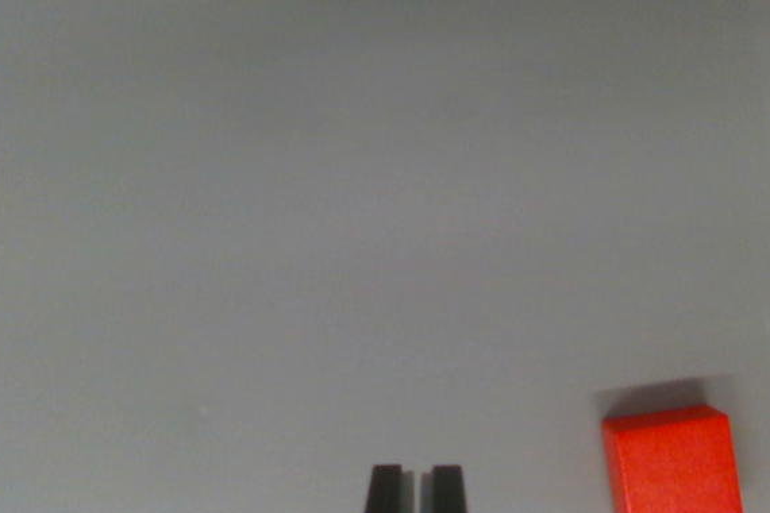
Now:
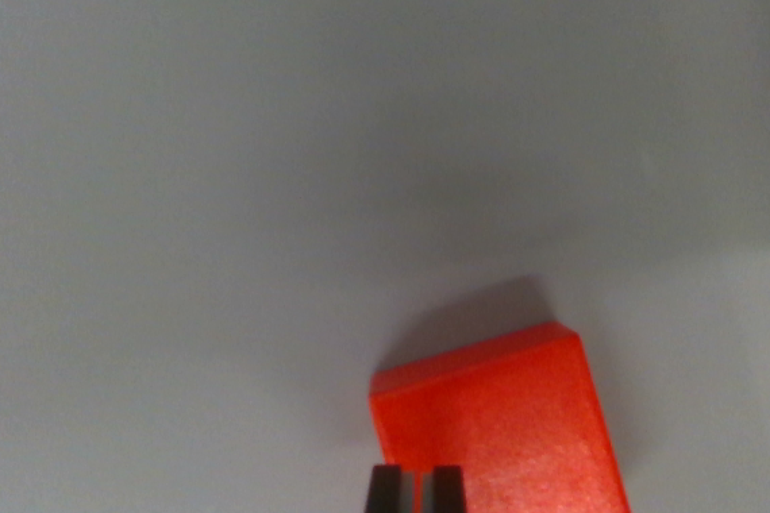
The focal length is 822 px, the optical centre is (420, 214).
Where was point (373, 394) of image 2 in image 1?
[614, 431]
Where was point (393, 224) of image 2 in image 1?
[625, 339]
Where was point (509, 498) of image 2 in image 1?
[681, 495]
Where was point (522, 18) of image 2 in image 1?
[709, 238]
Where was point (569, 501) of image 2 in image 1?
[711, 501]
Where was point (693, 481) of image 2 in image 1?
out of view
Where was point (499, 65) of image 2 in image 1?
[693, 261]
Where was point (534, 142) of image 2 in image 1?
[707, 305]
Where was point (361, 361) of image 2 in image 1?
[598, 411]
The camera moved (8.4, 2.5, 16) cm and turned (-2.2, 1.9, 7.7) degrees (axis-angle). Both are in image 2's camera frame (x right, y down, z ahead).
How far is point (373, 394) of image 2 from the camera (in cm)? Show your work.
In image 1: (614, 431)
Lens distortion: small
Corrected for the turn = (614, 431) rotated by (2.2, -1.9, -7.7) degrees = (609, 371)
Parallax in x = 609 - 373 = 236 px
Pixels from centre = 609 - 420 = 189 px
Depth = (focal length * move right - pixels from centre * move ahead) / parallax = (822 * 8.4 - 189 * 16) / 236 = (6904.8 - 3024) / 236 = 3880.8 / 236 = 16.4 cm
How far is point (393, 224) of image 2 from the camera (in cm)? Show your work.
In image 1: (625, 339)
Lens distortion: small
Corrected for the turn = (625, 339) rotated by (2.2, -1.9, -7.7) degrees = (608, 280)
Parallax in x = 608 - 393 = 215 px
Pixels from centre = 608 - 420 = 188 px
Depth = (focal length * move right - pixels from centre * move ahead) / parallax = (822 * 8.4 - 188 * 16) / 215 = (6904.8 - 3008) / 215 = 3896.8 / 215 = 18.1 cm
